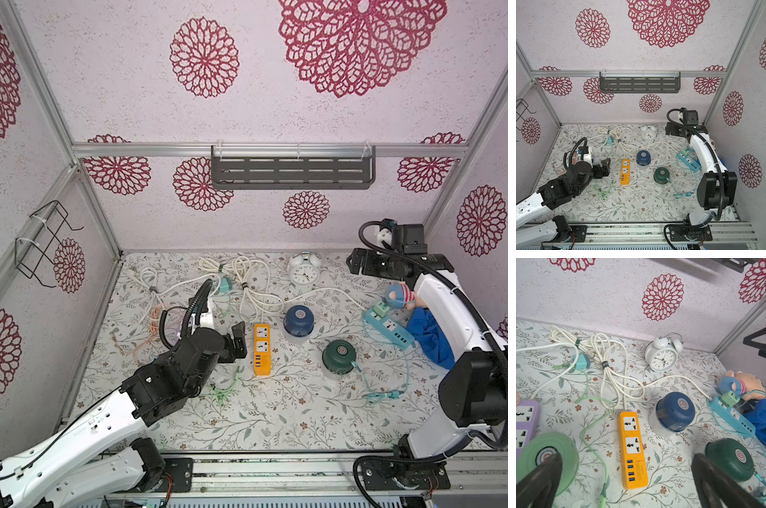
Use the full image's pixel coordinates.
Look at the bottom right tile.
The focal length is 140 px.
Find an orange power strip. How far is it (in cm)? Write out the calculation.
Pixel: (631, 448)
Endpoints: (620, 451), (642, 448)
Span in pixels = √((642 - 620)² + (451 - 448)²) = 22 px
Physical span ≈ 5.1 cm
Depth = focal length · physical span / span in pixels = 140 · 5.1 / 22 = 32.5 cm
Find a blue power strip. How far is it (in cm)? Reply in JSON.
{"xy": [732, 415], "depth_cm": 48.3}
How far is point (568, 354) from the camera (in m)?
0.463
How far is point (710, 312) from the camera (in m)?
0.627
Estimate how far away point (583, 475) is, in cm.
29.2
